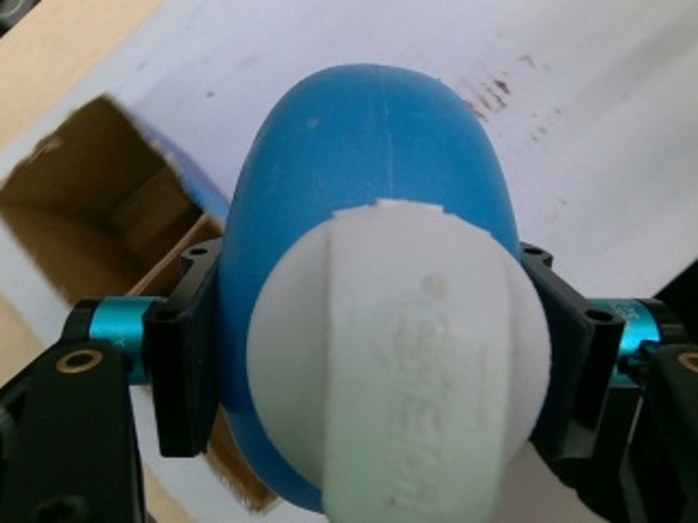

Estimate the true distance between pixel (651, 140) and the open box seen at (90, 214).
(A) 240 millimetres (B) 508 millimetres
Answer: B
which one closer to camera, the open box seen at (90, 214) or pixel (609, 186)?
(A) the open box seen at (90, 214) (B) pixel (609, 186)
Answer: A
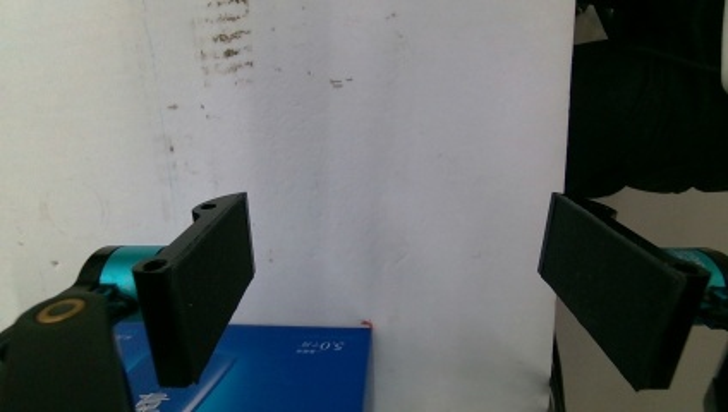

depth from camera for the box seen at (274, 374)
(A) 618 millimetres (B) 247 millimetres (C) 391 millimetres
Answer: B
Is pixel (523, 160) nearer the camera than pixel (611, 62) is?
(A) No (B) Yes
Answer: B
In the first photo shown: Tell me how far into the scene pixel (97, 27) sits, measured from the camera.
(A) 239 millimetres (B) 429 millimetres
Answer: B
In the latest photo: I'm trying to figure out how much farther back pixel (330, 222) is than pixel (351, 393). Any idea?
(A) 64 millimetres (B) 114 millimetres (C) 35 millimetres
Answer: A
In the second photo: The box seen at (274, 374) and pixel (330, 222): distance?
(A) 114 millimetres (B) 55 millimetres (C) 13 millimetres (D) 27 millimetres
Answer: A
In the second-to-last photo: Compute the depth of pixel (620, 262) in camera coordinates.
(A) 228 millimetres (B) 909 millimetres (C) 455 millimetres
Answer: C
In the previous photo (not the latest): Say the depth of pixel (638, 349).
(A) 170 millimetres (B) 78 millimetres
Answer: B
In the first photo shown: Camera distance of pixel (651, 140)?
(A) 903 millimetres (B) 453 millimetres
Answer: B
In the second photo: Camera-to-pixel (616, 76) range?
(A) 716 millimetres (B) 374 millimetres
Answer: B
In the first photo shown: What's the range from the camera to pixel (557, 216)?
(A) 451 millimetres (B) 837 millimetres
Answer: A
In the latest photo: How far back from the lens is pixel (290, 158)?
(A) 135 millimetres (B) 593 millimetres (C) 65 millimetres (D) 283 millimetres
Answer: D
